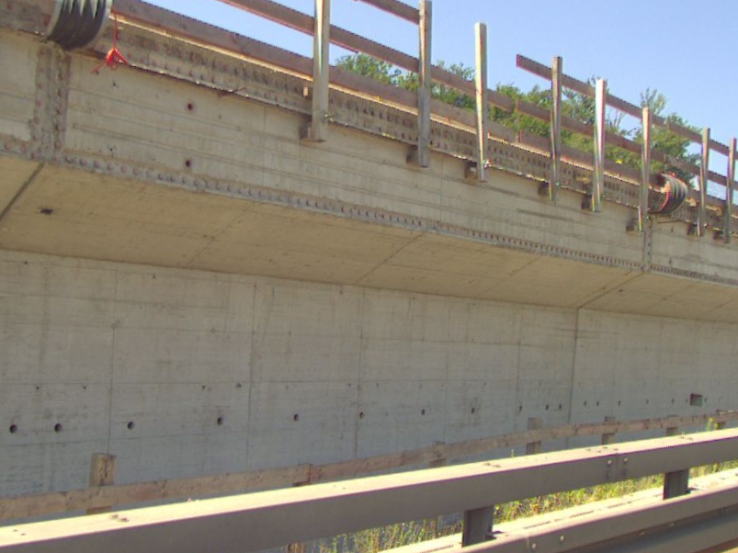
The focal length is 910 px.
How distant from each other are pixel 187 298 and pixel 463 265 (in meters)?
3.98

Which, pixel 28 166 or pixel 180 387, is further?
pixel 180 387

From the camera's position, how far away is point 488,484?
12.8 meters

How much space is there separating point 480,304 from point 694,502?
4331 millimetres

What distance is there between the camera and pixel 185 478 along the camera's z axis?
875 cm

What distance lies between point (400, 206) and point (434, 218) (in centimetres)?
62

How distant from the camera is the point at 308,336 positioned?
1015 centimetres

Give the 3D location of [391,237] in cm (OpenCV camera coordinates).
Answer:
(22, -40, 1001)

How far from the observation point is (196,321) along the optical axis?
892 centimetres

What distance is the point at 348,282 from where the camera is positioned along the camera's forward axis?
1064 centimetres

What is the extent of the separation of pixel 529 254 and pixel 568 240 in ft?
2.33

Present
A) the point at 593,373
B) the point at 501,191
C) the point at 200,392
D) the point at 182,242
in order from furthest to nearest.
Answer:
the point at 593,373
the point at 501,191
the point at 200,392
the point at 182,242

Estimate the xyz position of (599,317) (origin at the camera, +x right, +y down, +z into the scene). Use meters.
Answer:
(3.63, 0.66, 15.27)

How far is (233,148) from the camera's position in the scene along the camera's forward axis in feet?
26.1

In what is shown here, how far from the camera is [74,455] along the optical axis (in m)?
7.83

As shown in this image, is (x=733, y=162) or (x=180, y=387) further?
(x=733, y=162)

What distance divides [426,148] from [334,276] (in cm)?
172

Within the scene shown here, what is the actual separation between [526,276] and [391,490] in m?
3.41

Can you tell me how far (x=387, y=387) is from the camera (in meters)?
11.2

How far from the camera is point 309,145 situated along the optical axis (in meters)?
8.67

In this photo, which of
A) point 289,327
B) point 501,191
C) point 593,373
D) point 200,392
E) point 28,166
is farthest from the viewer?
point 593,373

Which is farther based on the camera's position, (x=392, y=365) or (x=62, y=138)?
(x=392, y=365)

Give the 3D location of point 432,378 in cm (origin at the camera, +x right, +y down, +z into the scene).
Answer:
(79, 127, 1185)
